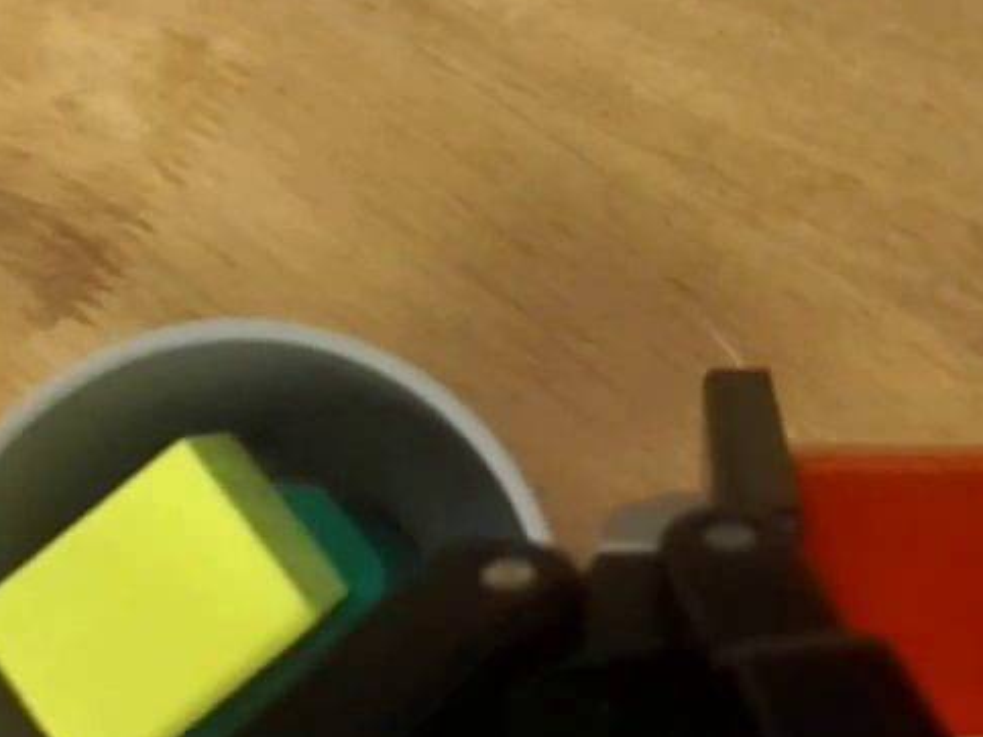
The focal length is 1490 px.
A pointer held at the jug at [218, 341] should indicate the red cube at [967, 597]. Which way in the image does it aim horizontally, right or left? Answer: right
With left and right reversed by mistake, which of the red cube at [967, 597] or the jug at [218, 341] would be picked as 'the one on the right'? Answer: the jug
